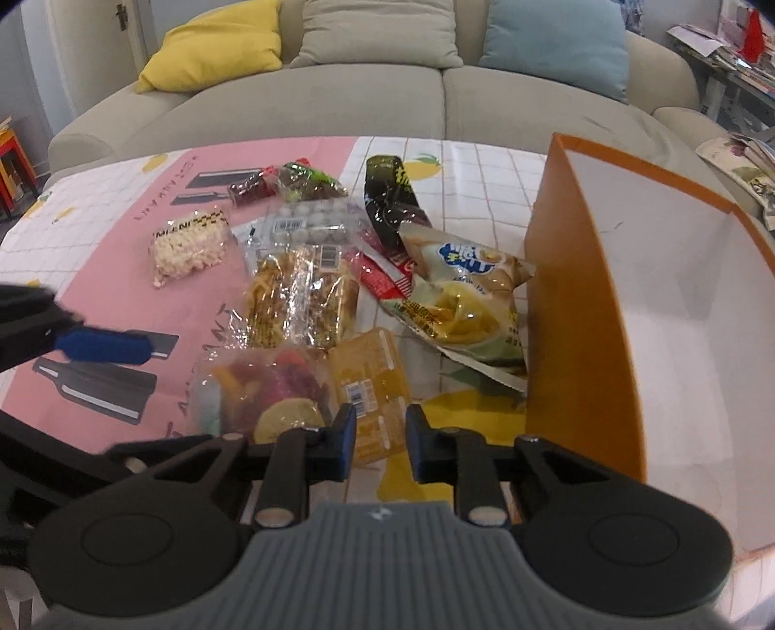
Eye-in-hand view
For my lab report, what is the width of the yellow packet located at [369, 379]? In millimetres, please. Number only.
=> 37
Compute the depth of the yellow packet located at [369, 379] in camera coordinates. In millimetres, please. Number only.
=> 189
